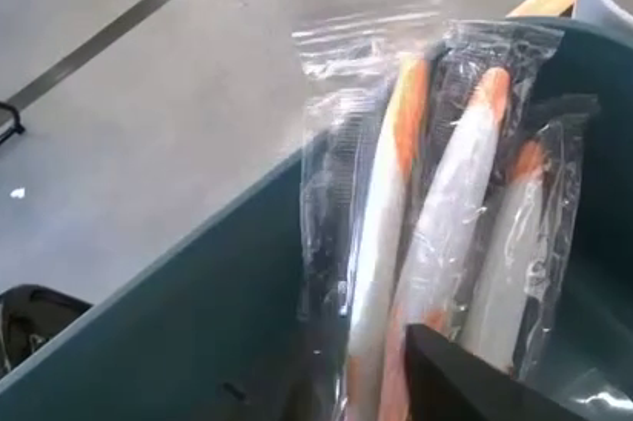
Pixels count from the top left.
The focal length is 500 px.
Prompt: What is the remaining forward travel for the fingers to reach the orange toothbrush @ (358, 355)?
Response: 0.7 centimeters in the pointing direction.

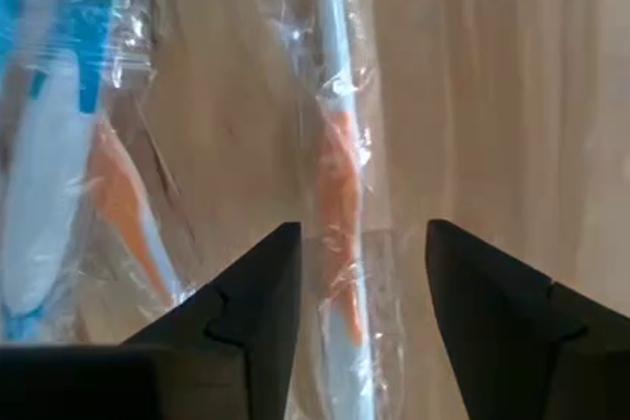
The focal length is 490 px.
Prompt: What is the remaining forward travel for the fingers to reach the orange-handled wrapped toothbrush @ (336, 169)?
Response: 1.7 centimeters in the pointing direction.

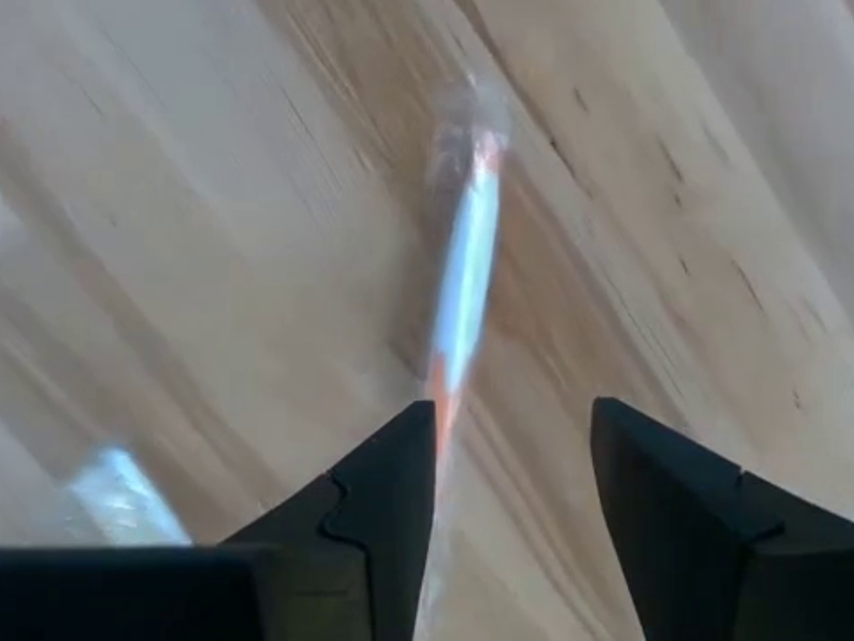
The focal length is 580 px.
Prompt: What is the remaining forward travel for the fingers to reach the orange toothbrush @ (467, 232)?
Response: 6.7 centimeters in the pointing direction.

